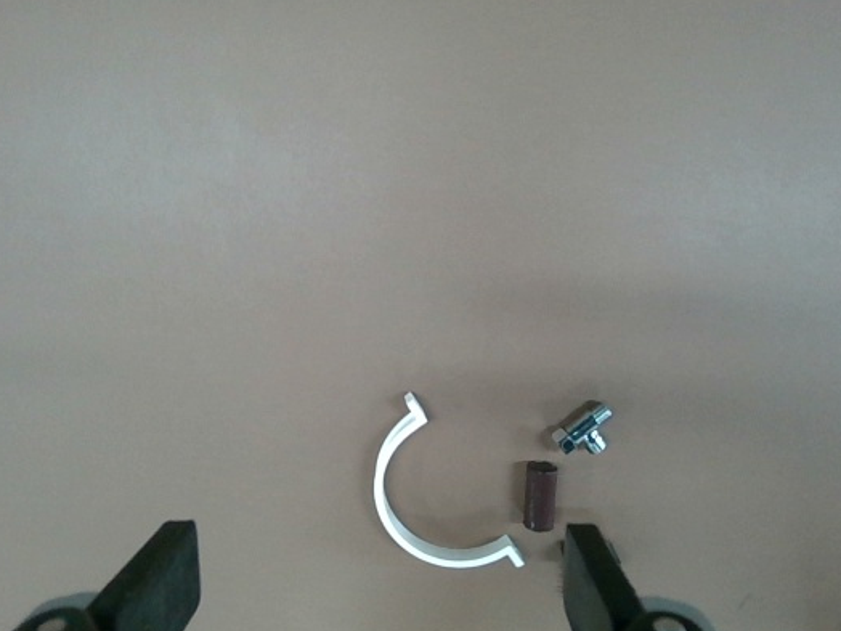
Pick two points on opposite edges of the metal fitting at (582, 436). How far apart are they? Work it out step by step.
Actual span ≈ 5.7 cm
Opposite edges: (563, 452), (610, 413)
Span in pixels = √((610 - 563)² + (452 - 413)²) = 61 px
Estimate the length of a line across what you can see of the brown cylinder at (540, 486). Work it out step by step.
Actual span ≈ 6.6 cm
Opposite edges: (538, 531), (542, 462)
Span in pixels = √((542 - 538)² + (531 - 462)²) = 69 px
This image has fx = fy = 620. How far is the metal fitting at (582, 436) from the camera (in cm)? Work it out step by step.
Distance = focal length × actual span / span in pixels = 620 × 5.7 / 61 = 57.9 cm
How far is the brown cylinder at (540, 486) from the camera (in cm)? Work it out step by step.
Distance = focal length × actual span / span in pixels = 620 × 6.6 / 69 = 59.3 cm
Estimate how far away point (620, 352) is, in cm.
59.2
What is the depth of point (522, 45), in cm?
54.6
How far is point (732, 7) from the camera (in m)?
0.547
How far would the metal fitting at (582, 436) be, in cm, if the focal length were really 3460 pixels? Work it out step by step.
Distance = focal length × actual span / span in pixels = 3460 × 5.7 / 61 = 323.3 cm
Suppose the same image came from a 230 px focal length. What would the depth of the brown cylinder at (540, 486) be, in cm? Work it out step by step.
Distance = focal length × actual span / span in pixels = 230 × 6.6 / 69 = 22.0 cm
